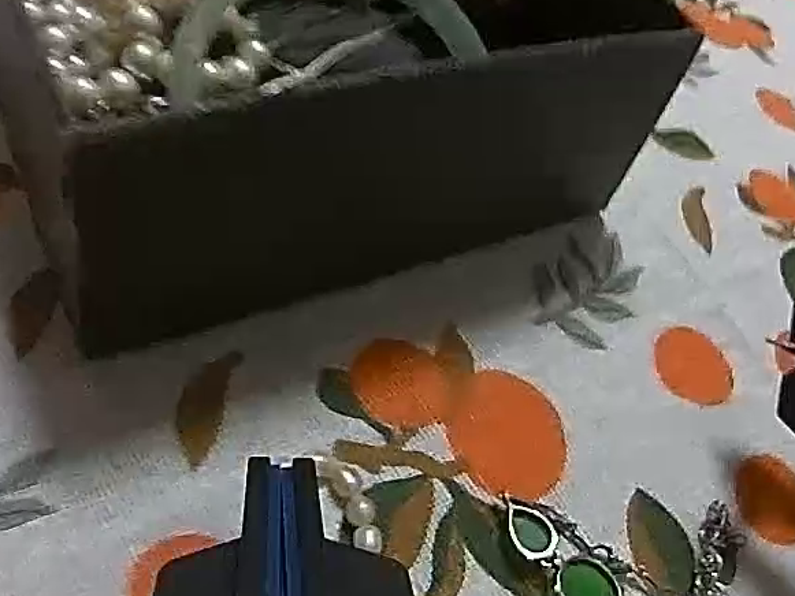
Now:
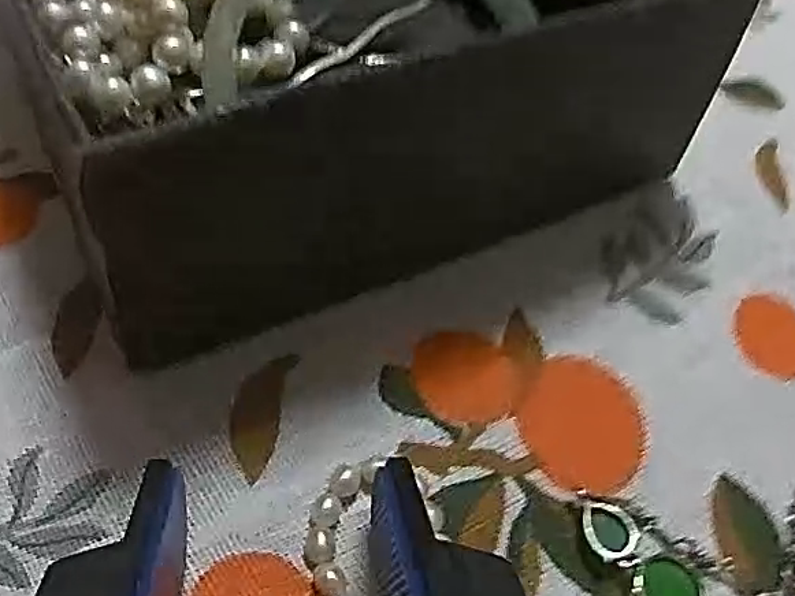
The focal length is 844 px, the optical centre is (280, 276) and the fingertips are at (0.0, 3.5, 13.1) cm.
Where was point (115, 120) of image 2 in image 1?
[85, 116]
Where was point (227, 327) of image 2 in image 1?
[176, 322]
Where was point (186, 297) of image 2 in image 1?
[142, 289]
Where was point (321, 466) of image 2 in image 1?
[260, 458]
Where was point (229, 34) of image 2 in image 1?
[196, 48]
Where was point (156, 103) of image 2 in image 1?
[121, 106]
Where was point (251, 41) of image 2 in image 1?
[216, 56]
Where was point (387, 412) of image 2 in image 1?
[325, 411]
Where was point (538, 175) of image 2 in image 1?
[476, 201]
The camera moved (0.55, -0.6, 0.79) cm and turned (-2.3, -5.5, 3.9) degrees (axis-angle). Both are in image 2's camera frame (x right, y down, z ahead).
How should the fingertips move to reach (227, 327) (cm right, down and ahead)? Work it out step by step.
Same point in image 1: (176, 322)
Lens distortion: small
Corrected for the turn = (176, 322) rotated by (2.3, 5.5, -3.9) degrees = (260, 292)
Parallax in y = 292 - 327 = -35 px
Pixels from centre = 292 - 276 = 16 px
Depth = (focal length * move down - pixels from centre * move ahead) / parallax = (844 * (-0.6) - 16 * 0.79) / (-35) = (-506.4 - 12.64) / (-35) = -519.04 / (-35) = 14.8 cm
Right of the camera = (x - centre x) * depth / focal length = (227 - 280) * 14.8 / 844 = -0.9 cm
Down from the camera = (y - centre y) * depth / focal length = (327 - 276) * 14.8 / 844 = 0.9 cm
From the fingertips = (right, down, depth) - fingertips = (-0.9, 0.9, 14.8) - (0.0, 3.5, 13.1) = (-0.9, -2.6, 1.7) cm
Would closing now pinch that exact spot? no
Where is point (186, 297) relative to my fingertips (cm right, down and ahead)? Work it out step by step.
Same point in image 1: (142, 289)
Lens distortion: small
Corrected for the turn = (142, 289) rotated by (2.3, 5.5, -3.9) degrees = (224, 262)
Parallax in x = 224 - 186 = 38 px
Pixels from centre = 224 - 280 = -56 px
Depth = (focal length * move right - pixels from centre * move ahead) / parallax = (844 * 0.55 - (-56) * 0.79) / 38 = (464.2 - (-44.24)) / 38 = 508.44 / 38 = 13.4 cm
Right of the camera = (x - centre x) * depth / focal length = (186 - 280) * 13.4 / 844 = -1.5 cm
Down from the camera = (y - centre y) * depth / focal length = (297 - 276) * 13.4 / 844 = 0.3 cm
From the fingertips = (right, down, depth) - fingertips = (-1.5, 0.3, 13.4) - (0.0, 3.5, 13.1) = (-1.5, -3.2, 0.3) cm
Would closing now pinch that exact spot? no
